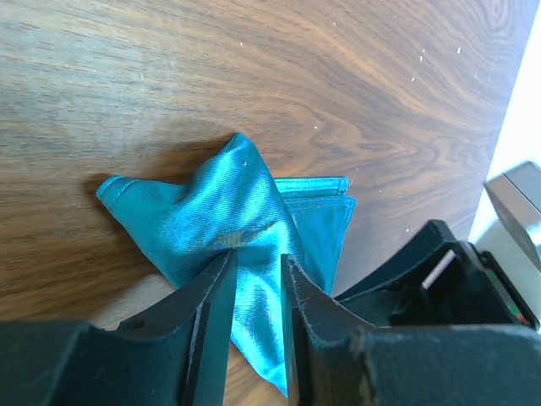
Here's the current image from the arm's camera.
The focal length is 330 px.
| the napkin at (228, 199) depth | 146 mm. |
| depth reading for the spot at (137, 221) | 120 mm. |
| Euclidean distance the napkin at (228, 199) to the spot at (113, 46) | 71 mm. |
